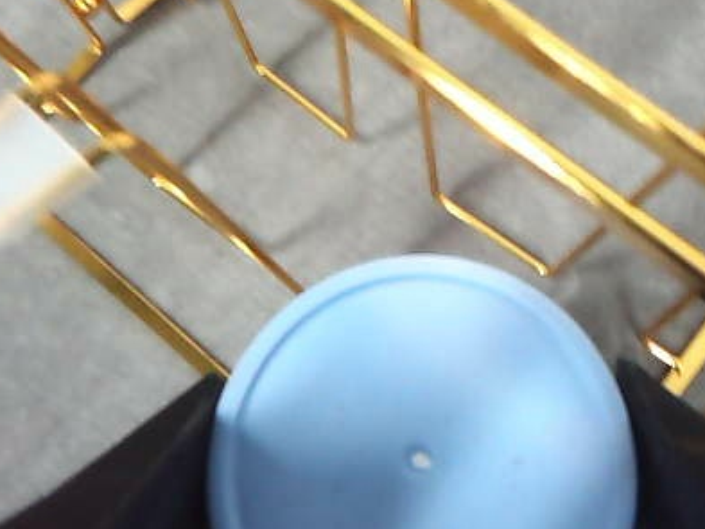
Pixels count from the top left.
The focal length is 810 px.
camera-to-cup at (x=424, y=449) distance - 109 mm.
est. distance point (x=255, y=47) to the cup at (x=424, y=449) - 215 mm.
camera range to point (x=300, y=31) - 292 mm.
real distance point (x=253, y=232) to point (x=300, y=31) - 77 mm.
